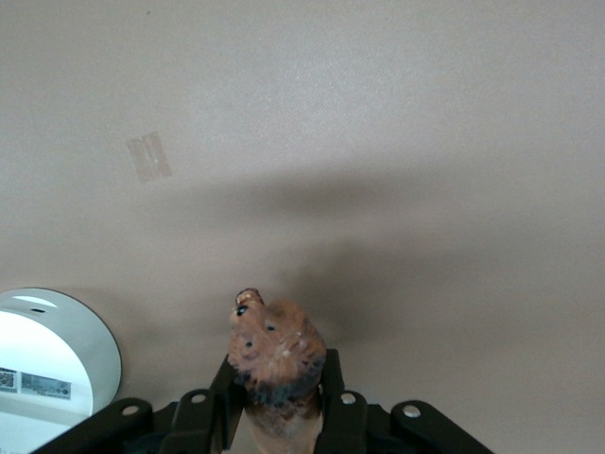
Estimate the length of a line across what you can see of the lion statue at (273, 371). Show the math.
True span: about 2.9 cm
Edges: (235, 370), (320, 374)
Apparent span = sqrt((320 - 235)^2 + (374 - 370)^2) = 85 px
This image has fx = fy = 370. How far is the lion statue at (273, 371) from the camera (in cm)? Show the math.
Depth = focal length * true span / apparent span = 370 * 2.9 / 85 = 12.6 cm
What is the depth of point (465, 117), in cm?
22.9
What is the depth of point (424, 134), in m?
0.232
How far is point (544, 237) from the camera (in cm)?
24.5
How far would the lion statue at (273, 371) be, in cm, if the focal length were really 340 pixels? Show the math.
Depth = focal length * true span / apparent span = 340 * 2.9 / 85 = 11.6 cm
